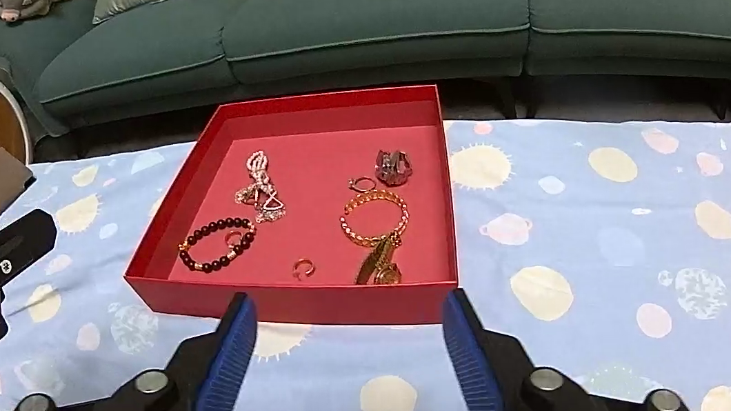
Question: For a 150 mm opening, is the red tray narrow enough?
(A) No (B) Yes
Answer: (A) No

